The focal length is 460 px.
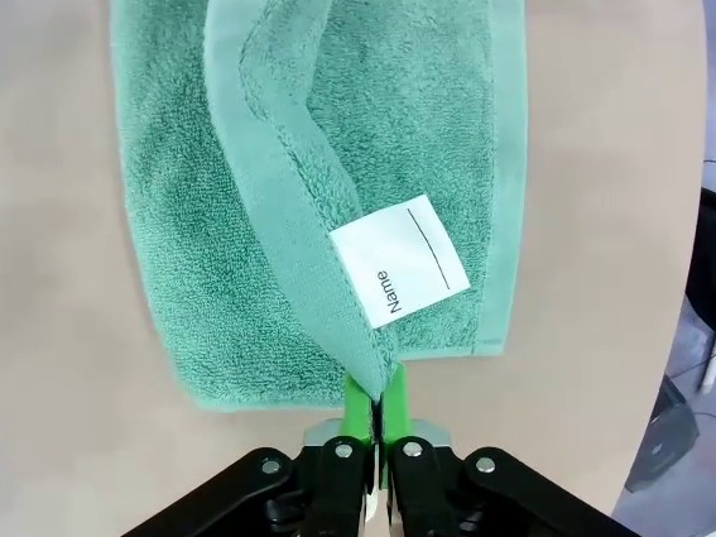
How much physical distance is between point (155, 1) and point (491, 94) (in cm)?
15.6

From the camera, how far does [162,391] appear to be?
0.231 m

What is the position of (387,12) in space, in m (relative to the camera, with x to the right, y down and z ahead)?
(0.012, -0.109, 0.173)

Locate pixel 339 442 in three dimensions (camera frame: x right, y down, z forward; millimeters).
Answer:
(-5, 43, 109)

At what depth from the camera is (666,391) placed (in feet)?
3.096

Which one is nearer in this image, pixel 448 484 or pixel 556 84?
pixel 448 484

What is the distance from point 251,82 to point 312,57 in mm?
38

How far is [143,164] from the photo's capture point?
0.185 metres

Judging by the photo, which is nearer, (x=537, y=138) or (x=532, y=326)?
(x=537, y=138)

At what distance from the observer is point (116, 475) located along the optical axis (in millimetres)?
251

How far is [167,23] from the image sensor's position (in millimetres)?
162

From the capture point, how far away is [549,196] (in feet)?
0.695

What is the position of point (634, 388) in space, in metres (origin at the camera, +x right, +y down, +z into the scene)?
(0.187, 0.080, 0.263)

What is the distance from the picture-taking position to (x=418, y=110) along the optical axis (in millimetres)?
191

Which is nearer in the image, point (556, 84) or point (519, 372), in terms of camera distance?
point (556, 84)

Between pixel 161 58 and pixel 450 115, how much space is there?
12.7 cm

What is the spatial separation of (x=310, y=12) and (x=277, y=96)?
38 millimetres

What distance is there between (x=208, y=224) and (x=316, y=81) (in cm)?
7.5

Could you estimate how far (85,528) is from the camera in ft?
0.883

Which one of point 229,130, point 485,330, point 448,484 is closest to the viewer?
point 448,484

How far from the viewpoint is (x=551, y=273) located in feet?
0.742

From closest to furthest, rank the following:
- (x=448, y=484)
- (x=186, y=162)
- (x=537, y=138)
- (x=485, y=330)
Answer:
(x=448, y=484) < (x=186, y=162) < (x=537, y=138) < (x=485, y=330)

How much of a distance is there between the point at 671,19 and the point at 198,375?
12.68 inches
